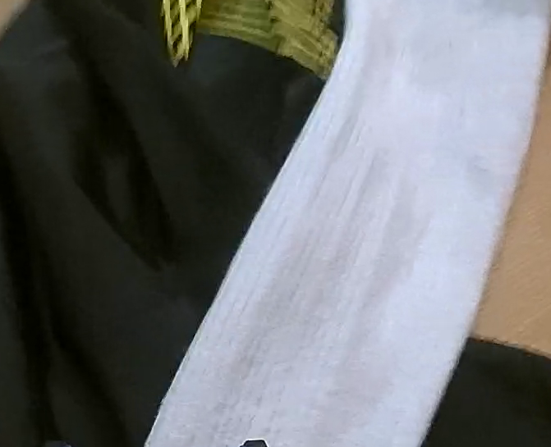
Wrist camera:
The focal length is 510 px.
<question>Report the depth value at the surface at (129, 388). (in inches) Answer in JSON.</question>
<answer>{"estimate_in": 4.9}</answer>
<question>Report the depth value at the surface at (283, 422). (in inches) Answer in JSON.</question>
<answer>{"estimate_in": 5.0}</answer>
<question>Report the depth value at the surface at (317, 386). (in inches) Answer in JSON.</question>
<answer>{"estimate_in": 5.2}</answer>
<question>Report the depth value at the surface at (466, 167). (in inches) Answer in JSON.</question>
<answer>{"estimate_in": 6.7}</answer>
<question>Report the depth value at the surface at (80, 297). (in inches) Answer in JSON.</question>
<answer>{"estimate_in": 5.3}</answer>
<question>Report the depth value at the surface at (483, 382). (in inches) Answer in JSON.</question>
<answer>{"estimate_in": 5.7}</answer>
